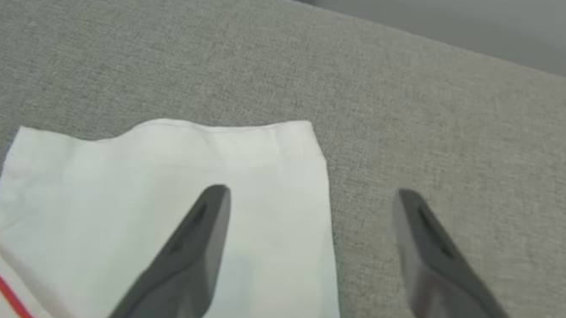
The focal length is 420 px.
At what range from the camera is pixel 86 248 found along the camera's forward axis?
159 mm

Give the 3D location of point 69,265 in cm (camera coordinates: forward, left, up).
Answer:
(15.6, 7.8, -3.9)

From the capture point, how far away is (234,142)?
0.181 m

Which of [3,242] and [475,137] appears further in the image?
[475,137]

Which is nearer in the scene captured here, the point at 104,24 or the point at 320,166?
the point at 320,166

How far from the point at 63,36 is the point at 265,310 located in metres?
0.159

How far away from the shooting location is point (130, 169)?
172mm

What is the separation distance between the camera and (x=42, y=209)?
6.46 inches

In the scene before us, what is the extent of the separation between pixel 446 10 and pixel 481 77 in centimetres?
32.6

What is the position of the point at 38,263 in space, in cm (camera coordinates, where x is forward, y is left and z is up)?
(15.6, 8.9, -3.8)

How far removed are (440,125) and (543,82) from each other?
0.079m

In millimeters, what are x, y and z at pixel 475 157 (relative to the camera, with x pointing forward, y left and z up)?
(190, -91, 1)

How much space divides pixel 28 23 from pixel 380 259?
19.7 centimetres

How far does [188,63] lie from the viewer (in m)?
0.203

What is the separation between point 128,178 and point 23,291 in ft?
0.176

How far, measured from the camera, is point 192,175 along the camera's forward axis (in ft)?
0.573

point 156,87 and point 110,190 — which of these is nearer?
point 110,190

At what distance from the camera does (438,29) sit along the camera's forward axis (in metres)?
0.527

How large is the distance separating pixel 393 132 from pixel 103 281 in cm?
13.6

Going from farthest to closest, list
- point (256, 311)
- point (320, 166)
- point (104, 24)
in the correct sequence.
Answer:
point (104, 24) > point (320, 166) > point (256, 311)

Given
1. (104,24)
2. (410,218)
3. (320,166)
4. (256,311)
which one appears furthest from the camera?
(104,24)

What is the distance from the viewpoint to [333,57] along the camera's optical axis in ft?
0.705

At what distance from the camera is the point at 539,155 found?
194 millimetres
